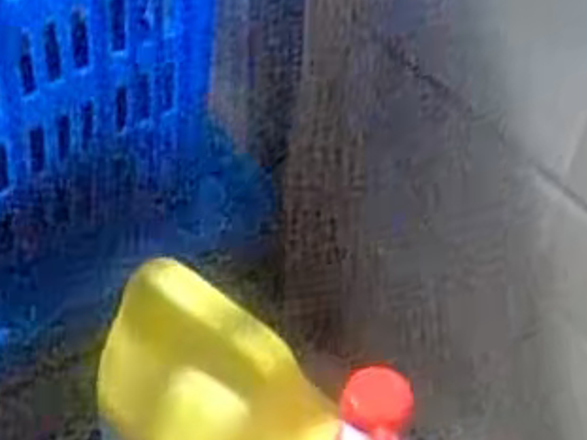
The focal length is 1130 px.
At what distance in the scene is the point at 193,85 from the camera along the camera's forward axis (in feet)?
2.049

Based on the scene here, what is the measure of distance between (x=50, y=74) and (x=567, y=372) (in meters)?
0.312

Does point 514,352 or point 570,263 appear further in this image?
point 514,352

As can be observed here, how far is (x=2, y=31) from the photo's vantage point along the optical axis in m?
0.516

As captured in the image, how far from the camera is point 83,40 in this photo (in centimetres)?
55.7

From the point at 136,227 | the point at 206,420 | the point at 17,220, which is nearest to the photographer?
the point at 206,420

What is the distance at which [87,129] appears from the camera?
0.589m

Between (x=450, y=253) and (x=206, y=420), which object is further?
(x=450, y=253)

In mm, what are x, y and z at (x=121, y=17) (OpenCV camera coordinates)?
(-83, -98, 564)

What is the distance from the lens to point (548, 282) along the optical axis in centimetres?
60.0

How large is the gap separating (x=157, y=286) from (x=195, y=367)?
0.045 metres

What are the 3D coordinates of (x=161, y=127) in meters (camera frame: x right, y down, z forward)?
(-0.071, -0.050, 0.623)

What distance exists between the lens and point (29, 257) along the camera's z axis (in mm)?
615

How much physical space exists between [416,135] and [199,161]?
131 mm

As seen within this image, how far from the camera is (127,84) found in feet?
1.930

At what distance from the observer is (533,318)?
0.621m

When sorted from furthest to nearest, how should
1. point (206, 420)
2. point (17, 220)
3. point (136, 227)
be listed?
1. point (136, 227)
2. point (17, 220)
3. point (206, 420)

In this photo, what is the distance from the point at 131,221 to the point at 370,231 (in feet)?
0.490

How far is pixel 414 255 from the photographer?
2.249 feet

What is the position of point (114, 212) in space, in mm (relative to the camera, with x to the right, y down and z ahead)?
(-101, -4, 643)

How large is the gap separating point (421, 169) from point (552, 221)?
0.120 m

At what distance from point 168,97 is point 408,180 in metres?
0.159

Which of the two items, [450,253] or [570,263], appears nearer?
[570,263]
